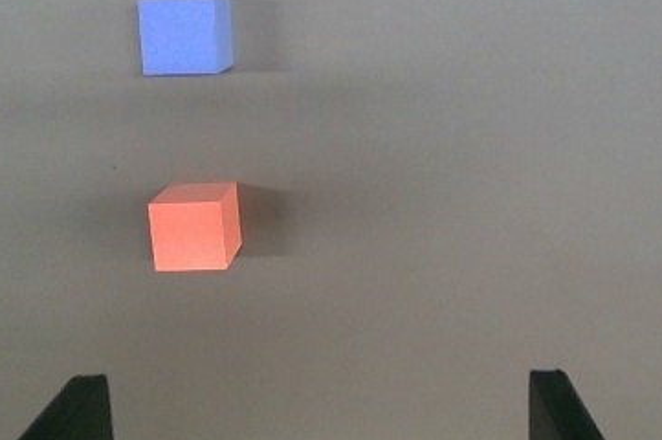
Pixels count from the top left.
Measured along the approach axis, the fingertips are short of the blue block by 41 cm.
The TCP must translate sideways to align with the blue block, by 13 cm left.
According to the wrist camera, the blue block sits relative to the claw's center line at 9 cm up.
